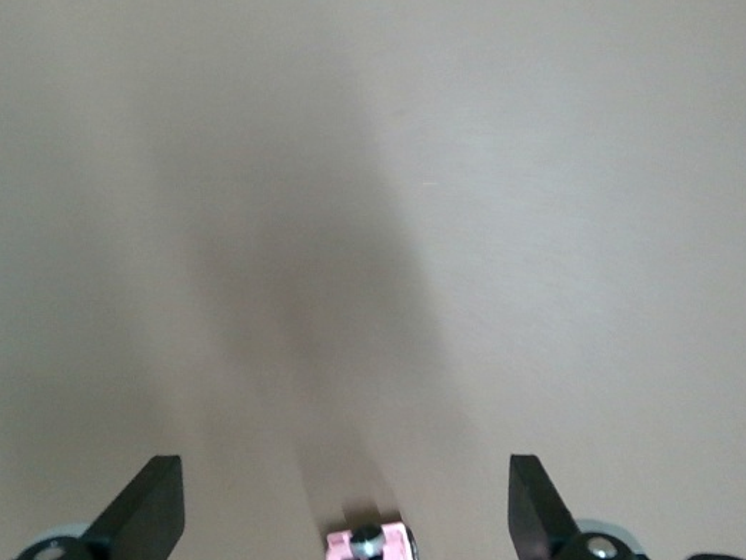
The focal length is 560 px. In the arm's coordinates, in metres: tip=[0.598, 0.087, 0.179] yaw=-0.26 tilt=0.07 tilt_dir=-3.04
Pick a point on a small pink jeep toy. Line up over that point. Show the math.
Small pink jeep toy: at (372, 557)
Going straight down, the gripper lands at: (384, 323)
Gap right in the image ≈ -0.008 m
Gap up in the image ≈ -0.127 m
Image right, in the arm's axes = (cos(yaw), sin(yaw)) = (cos(-0.26), sin(-0.26)) = (0.966, -0.257)
Image up, in the arm's axes = (-sin(yaw), cos(yaw)) = (0.257, 0.966)
Move = gap right × image right + gap up × image up = -0.008 × (0.966, -0.257) + (-0.127) × (0.257, 0.966) = (-0.040, -0.121) m
Target = tip + move = (0.598, 0.087) + (-0.040, -0.121) = (0.558, -0.034) m
Length of the move = √((-0.040)² + (-0.121)²) = 0.127 m
Lined up to begin with (within 0.02 m)? 0.127 ≥ 0.02, so no
